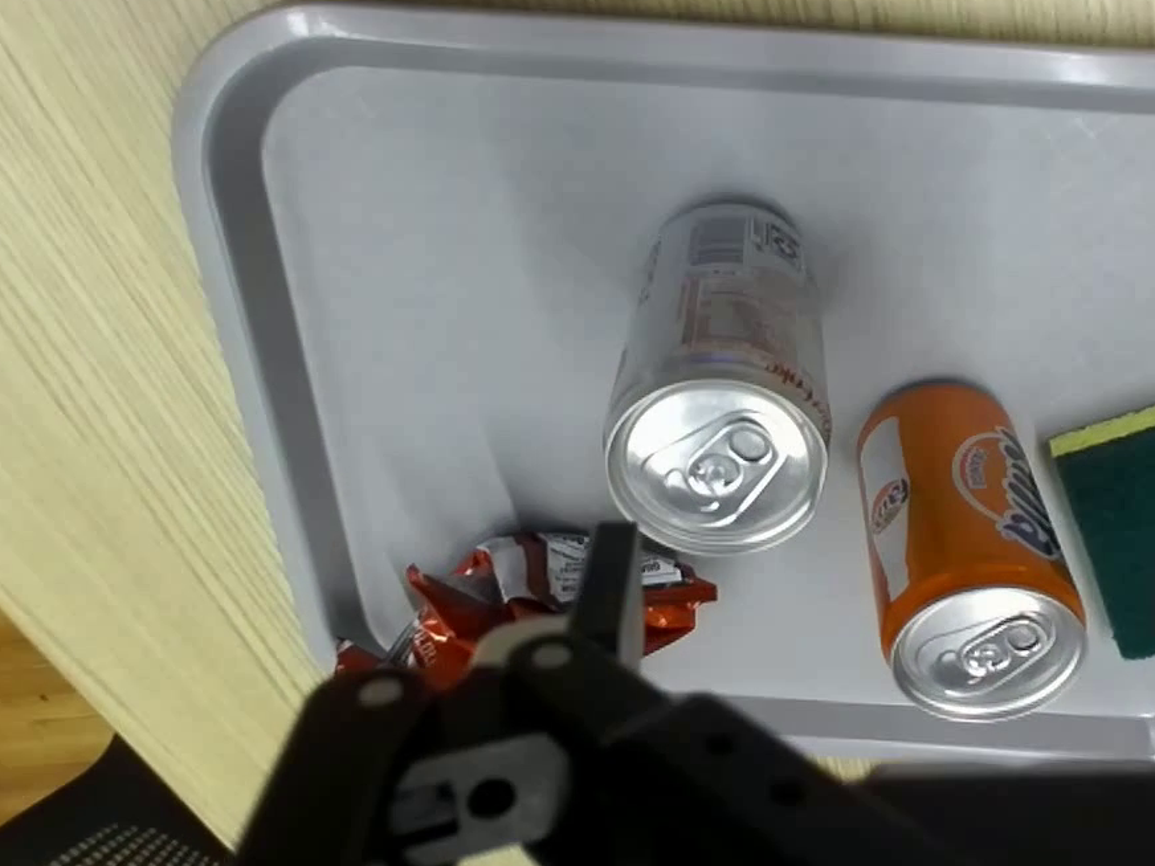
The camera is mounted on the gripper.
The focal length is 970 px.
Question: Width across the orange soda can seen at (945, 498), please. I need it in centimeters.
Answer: 5 centimeters

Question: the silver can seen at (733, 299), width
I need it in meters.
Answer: 0.05 meters

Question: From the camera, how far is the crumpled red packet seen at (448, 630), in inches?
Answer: 13 inches

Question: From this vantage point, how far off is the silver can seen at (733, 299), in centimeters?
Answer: 25 centimeters

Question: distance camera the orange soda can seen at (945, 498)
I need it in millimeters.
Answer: 278 millimeters

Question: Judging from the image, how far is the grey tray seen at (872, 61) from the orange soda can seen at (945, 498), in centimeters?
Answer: 12 centimeters

